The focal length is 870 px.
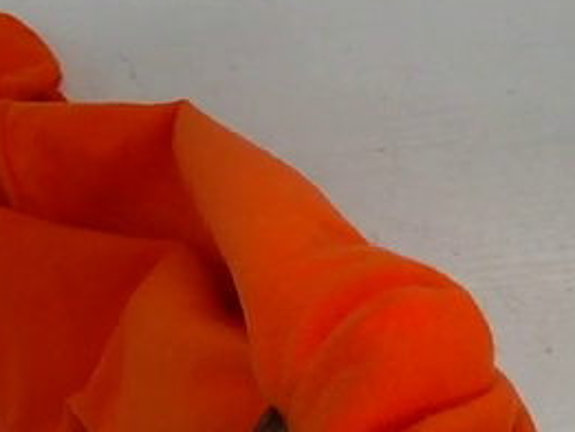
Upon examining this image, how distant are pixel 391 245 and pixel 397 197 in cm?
2.2

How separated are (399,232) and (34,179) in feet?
0.494

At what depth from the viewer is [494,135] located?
38.6 cm

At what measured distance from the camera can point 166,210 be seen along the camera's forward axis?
326mm

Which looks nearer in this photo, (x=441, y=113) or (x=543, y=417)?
(x=543, y=417)

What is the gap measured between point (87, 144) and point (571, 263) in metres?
0.208

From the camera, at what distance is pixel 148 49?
1.300ft

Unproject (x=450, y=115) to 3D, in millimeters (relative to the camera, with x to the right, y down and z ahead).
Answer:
(73, -44, 388)

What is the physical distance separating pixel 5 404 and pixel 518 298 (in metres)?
0.212

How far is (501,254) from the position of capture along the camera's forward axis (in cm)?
37.4

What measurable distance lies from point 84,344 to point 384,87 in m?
0.178

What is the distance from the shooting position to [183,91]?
39.2 cm

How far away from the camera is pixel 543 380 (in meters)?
0.362

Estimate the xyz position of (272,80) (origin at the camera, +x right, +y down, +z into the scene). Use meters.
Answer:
(-0.006, -0.058, 0.392)

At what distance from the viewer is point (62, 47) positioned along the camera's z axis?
15.62 inches

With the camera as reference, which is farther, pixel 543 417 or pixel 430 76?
pixel 430 76

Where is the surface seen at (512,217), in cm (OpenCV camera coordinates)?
(9.9, 0.0, 37.8)

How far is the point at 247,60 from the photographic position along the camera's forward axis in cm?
39.4

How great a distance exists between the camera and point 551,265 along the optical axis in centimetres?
37.3

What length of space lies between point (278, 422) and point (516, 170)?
274mm
